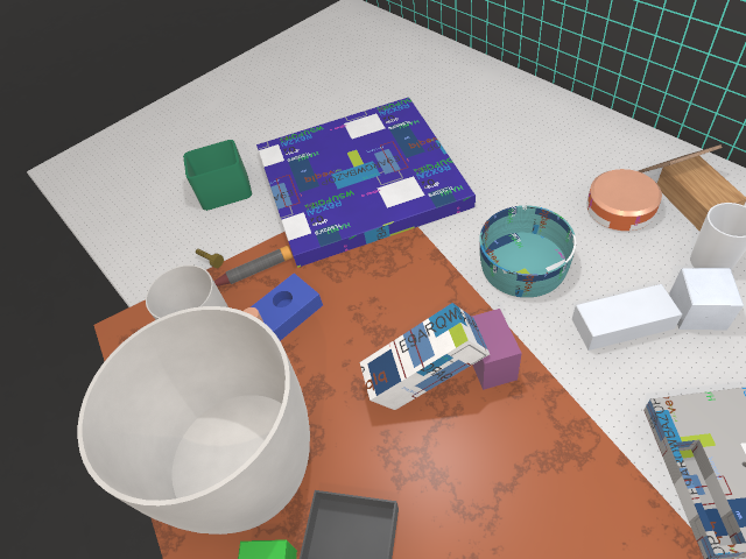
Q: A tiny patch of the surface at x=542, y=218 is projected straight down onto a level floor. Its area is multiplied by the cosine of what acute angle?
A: 88°.
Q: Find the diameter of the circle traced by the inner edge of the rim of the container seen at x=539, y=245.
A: 4.2 inches.
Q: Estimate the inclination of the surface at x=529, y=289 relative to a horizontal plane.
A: 85°.
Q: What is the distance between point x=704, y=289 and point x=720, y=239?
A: 2.5 inches.
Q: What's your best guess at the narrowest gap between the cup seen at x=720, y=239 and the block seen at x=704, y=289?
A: 0.9 inches.
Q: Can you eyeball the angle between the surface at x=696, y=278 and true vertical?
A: 90°.
